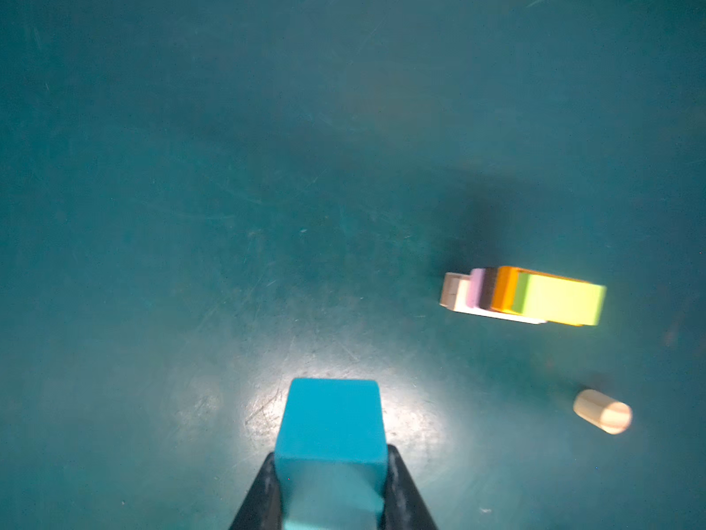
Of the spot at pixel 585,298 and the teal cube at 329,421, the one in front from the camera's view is the teal cube at 329,421.
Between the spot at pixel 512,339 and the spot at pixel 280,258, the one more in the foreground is the spot at pixel 280,258.
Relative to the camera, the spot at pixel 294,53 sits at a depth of 0.254 metres.
